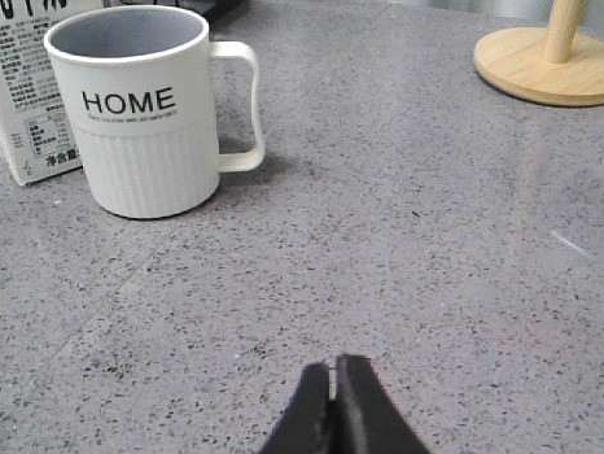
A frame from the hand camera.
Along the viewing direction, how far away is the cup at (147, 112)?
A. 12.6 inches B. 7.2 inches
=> A
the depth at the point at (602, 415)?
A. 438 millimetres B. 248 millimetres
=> B
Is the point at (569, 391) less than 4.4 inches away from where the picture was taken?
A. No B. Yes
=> A
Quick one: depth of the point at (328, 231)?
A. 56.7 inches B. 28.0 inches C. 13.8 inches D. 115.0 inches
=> C
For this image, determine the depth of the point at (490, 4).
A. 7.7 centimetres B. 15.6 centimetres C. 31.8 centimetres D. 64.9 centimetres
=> D
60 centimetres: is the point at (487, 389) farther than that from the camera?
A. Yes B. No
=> B
